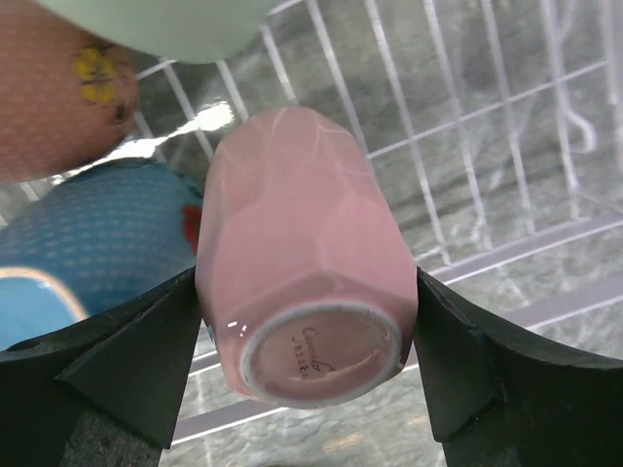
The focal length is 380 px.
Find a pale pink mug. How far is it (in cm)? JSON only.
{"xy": [306, 279], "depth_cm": 10.4}
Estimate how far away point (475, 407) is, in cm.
8.4
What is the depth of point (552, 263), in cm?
28.2
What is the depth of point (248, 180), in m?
0.13
